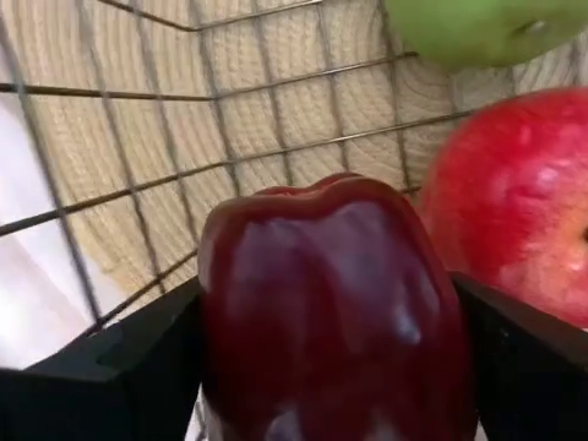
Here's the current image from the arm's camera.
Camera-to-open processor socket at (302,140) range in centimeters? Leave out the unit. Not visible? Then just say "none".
none
What's the distance to the dark red pepper-shaped fruit at (327,305) from the camera position in centimeters? Leave out the unit. Not visible? Then just say "none".
7.6
Where along the depth axis is point (403,115), counting from the camera in centimeters? Leave out the unit.
17.6
Camera distance of the green pear at (493,25) in centimeters? Leave out the unit. Not visible? Then just say "none".
12.1
whether point (467,53) is farther from the viewer than point (448,314)
Yes or no?
yes
